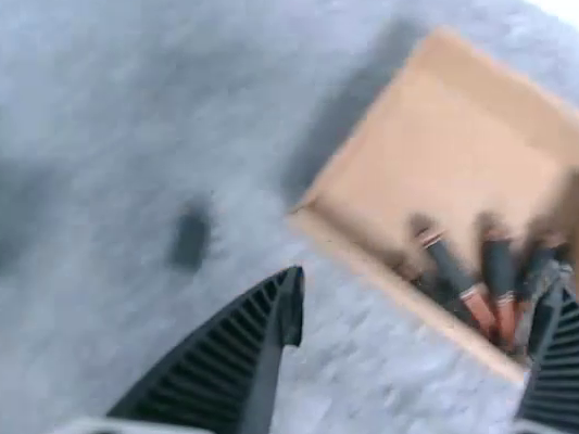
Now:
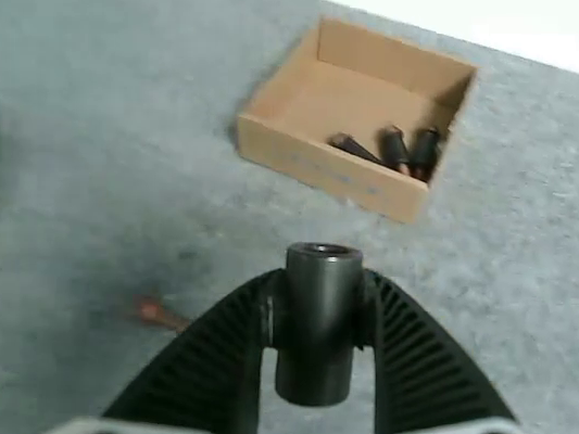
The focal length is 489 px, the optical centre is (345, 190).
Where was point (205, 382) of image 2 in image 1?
on the gripper
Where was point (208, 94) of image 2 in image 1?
[262, 120]
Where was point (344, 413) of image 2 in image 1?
out of view
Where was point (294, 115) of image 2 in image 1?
[372, 172]
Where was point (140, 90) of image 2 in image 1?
[176, 101]
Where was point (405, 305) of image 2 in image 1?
on the gripper
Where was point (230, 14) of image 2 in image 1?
out of view
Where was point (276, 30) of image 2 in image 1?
[367, 12]
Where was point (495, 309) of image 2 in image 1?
out of view
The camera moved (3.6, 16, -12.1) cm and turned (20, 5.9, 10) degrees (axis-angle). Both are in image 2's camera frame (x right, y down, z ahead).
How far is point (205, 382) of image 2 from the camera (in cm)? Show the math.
Same point in image 1: it moves with the camera, so can't triangulate
Depth ~ 8.6 cm
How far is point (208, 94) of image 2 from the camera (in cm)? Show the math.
Same point in image 1: (262, 120)
Lens distortion: small
With the camera's turn undone = (262, 120) rotated by (-20, -5.9, -10) degrees = (211, 313)
Shift in y = 313 - 94 = 219 px
Pixels from centre = 313 - 190 = 123 px
Depth = (focal length * move down - pixels from centre * move ahead) / shift = (489 * 16 - 123 * (-12.1)) / 219 = (7824 - (-1488.3)) / 219 = 9312.3 / 219 = 42.5 cm
